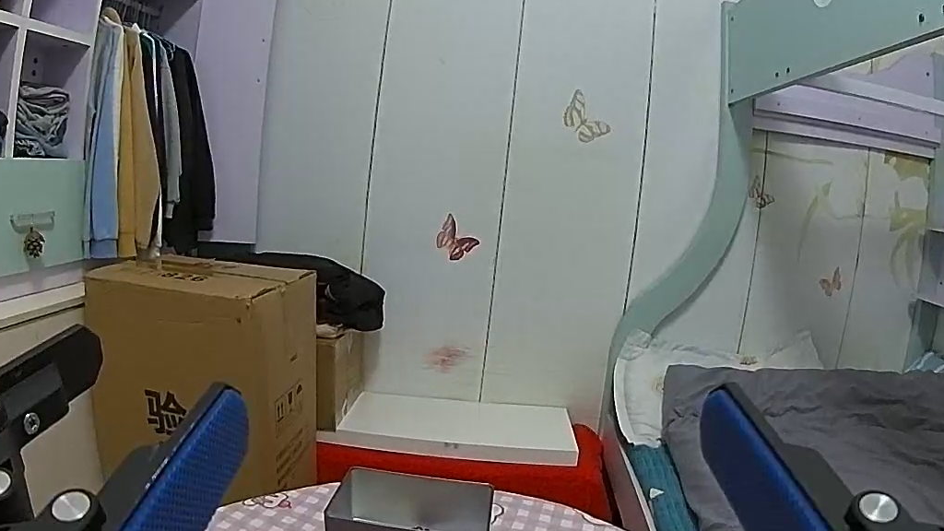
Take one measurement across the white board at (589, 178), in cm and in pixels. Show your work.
Actual size ≈ 38.8 cm
Endpoints: (507, 169), (639, 184)
Apparent size = √((639 − 507)² + (184 − 169)²) = 133 px
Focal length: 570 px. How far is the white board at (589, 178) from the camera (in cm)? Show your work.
Depth = focal length × actual size ÷ apparent size = 570 × 38.8 ÷ 133 = 166.3 cm
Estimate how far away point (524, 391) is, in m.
1.680
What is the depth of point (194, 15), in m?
1.560
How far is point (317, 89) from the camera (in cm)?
165.0
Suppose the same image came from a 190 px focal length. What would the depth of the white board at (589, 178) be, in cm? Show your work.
Depth = focal length × actual size ÷ apparent size = 190 × 38.8 ÷ 133 = 55.4 cm
